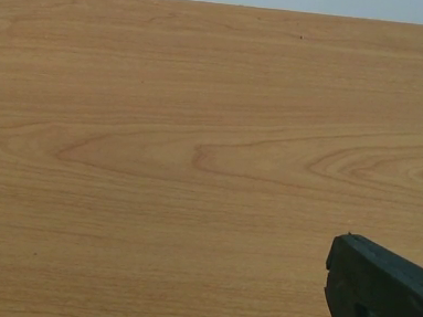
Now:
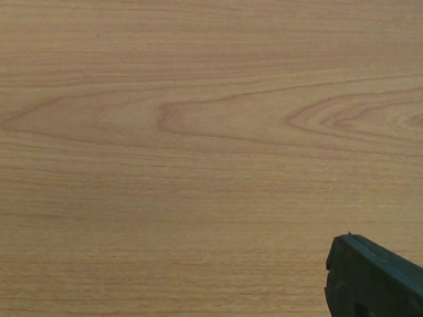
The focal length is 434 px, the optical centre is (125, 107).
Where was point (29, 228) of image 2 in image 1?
[79, 245]
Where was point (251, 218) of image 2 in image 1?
[274, 251]
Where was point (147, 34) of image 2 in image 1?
[185, 83]
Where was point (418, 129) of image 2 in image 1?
out of view
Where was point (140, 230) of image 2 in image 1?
[176, 254]
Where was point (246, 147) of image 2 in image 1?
[271, 188]
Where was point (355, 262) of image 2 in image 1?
on the gripper
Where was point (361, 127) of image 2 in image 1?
[375, 177]
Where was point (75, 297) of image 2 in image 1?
[118, 308]
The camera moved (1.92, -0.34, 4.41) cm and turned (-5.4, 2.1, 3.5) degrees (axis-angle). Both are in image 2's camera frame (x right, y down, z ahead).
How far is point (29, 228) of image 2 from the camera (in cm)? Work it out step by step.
In image 1: (79, 245)
Lens distortion: small
Without the rotation = (79, 245) rotated by (5.4, -2.1, -3.5) degrees = (71, 205)
Shift in x = 71 − 29 = 42 px
Pixels from centre = 71 − 125 = -54 px
Depth = (focal length × move right − pixels from centre × move ahead) / shift = (434 × 1.92 − (-54) × 4.41) / 42 = (833.28 − (-238.14)) / 42 = 1071.42 / 42 = 25.5 cm
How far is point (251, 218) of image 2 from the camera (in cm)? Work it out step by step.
In image 1: (274, 251)
Lens distortion: small
Without the rotation = (274, 251) rotated by (5.4, -2.1, -3.5) degrees = (260, 197)
Shift in y = 197 − 218 = -21 px
Pixels from centre = 197 − 107 = 90 px
Depth = (focal length × move down − pixels from centre × move ahead) / shift = (434 × (-0.34) − 90 × 4.41) / (-21) = (-147.56 − 396.9) / (-21) = -544.46 / (-21) = 25.9 cm
